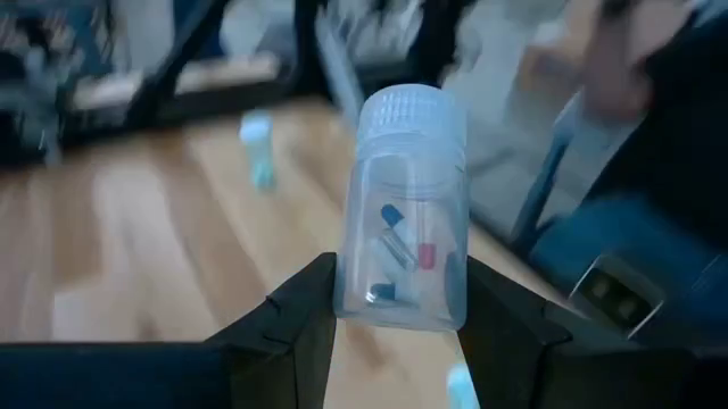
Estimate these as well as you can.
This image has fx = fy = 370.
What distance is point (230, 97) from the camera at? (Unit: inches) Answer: 18.9 in
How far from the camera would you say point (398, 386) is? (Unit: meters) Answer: 0.226 m
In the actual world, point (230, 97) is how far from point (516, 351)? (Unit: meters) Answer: 0.491 m
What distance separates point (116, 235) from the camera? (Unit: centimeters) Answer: 30.6 cm
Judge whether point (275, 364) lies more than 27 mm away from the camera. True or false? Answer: true
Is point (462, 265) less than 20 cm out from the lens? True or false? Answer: true
